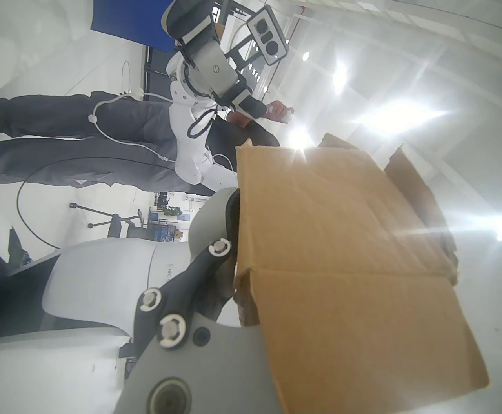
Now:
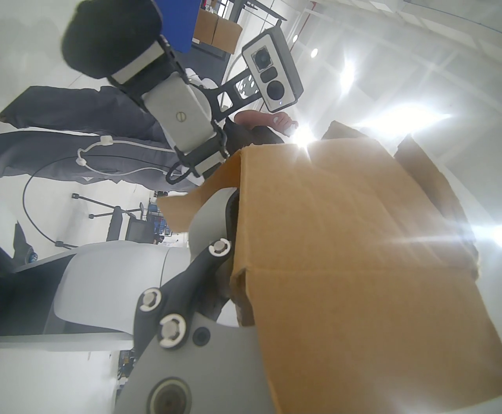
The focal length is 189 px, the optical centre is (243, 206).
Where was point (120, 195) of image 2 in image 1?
[119, 203]
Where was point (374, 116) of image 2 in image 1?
[368, 114]
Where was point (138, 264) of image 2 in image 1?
[126, 257]
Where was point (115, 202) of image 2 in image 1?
[113, 210]
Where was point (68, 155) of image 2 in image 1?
[60, 159]
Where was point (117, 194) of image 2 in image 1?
[116, 202]
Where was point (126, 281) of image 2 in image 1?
[114, 275]
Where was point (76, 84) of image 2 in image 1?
[71, 94]
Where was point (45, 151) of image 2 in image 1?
[38, 157]
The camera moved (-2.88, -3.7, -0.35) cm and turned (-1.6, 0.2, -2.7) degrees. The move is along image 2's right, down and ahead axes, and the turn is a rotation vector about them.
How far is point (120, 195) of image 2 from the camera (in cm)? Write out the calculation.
Match in image 1: (119, 203)
Lens distortion: small
With the camera's turn undone = (119, 203) rotated by (1.6, -0.2, 2.7) degrees = (118, 192)
Shift in y = 192 - 195 = -3 px, too small to triangulate
Depth ~ 295.6 cm
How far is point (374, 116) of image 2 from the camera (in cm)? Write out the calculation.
Match in image 1: (368, 114)
Lens distortion: small
With the camera's turn undone = (368, 114) rotated by (1.6, -0.2, 2.7) degrees = (373, 114)
Shift in y = 114 - 116 = -2 px, too small to triangulate
Depth ~ 448.1 cm
